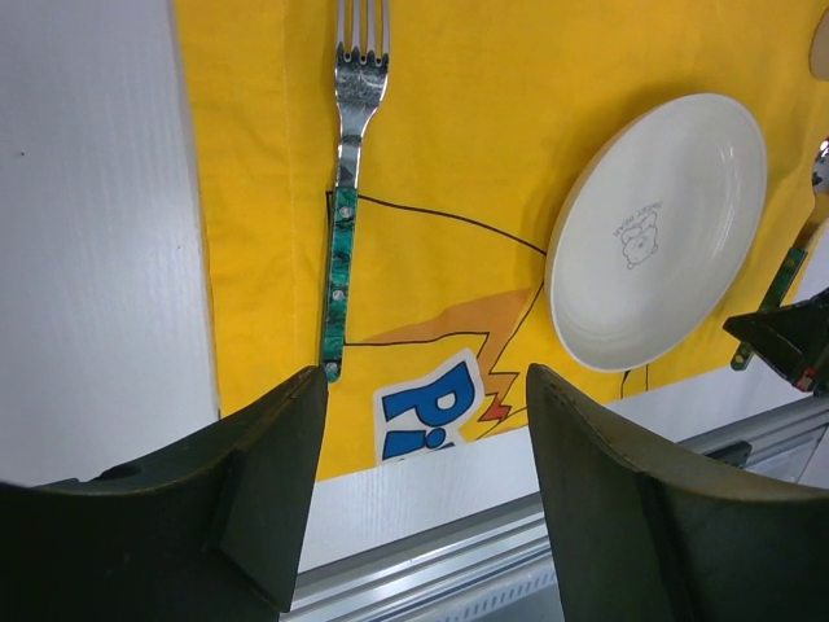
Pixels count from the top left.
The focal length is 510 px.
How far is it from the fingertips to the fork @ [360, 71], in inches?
6 inches
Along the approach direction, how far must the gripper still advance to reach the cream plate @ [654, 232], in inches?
8 inches
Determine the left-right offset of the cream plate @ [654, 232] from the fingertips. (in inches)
right 7 inches
